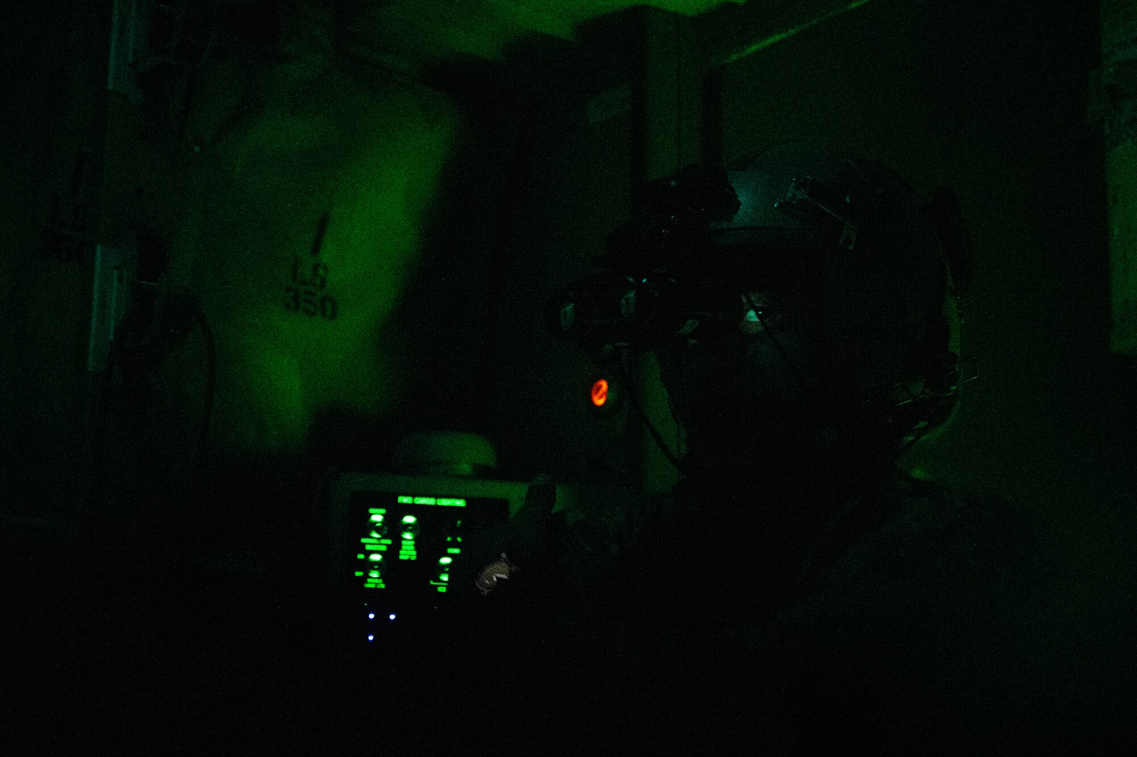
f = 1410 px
Query: The metal bracket at (108, 300) width?
A: 0.05 meters B: 0.03 meters
Result: A
Query: How much distance separates the camera from the cable at (209, 392)?
A: 3.33 meters B: 6.25 meters C: 1.77 meters D: 0.94 meters
Result: C
Query: Could you tell me how long the metal bracket at (108, 300) is in the real world?
A: 0.50 meters B: 0.90 meters C: 0.15 meters D: 0.27 meters
Result: C
Query: Does a 0.2 meters opening suffice to grasp the helmet across its width?
A: Yes B: No
Result: B
Query: Estimate how far the cable at (209, 392) lies from the helmet at (787, 296) in the physical scene.
A: 0.75 meters B: 1.27 meters
Result: A
